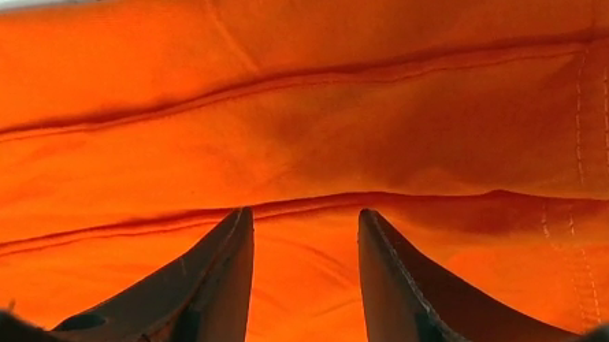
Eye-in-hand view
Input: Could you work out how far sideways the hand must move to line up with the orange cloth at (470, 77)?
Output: 3.9 cm right
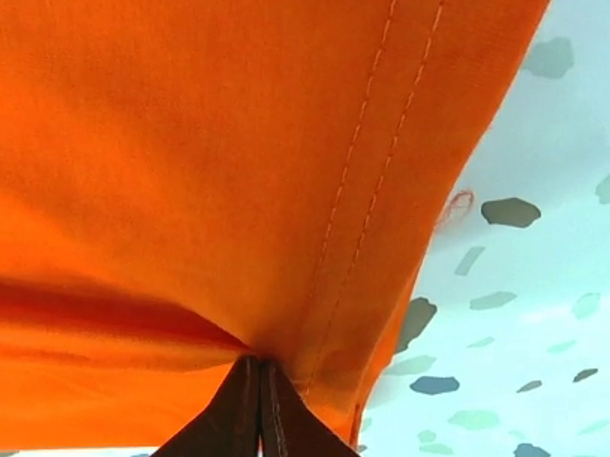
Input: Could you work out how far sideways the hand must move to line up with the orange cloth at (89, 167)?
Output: 3.2 cm left
